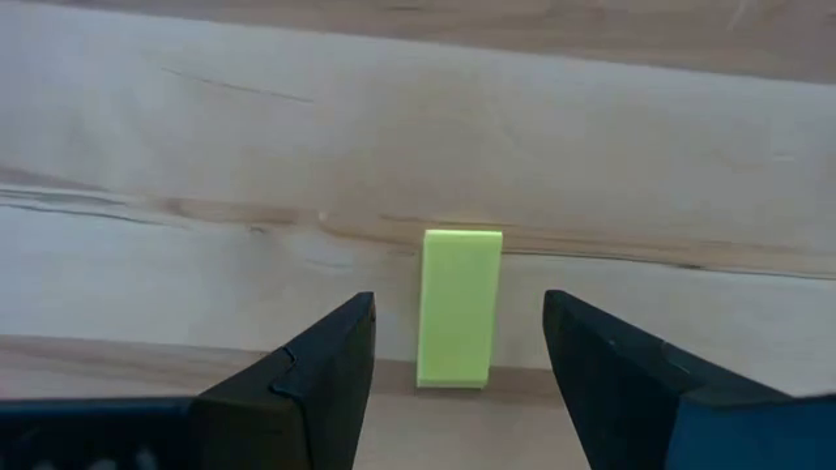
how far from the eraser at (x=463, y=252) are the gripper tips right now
0.015m
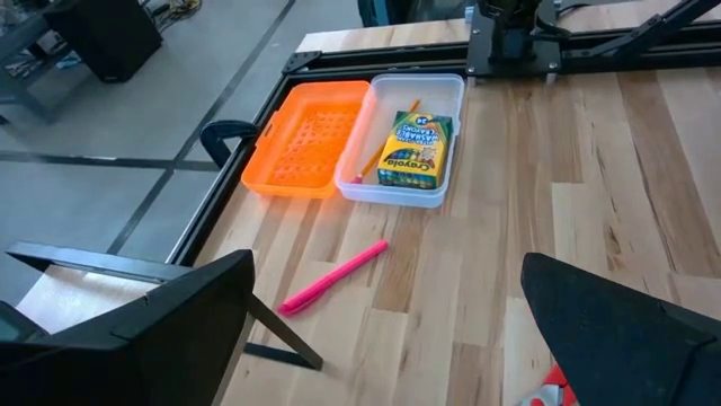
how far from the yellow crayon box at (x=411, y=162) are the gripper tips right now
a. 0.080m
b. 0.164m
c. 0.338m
c
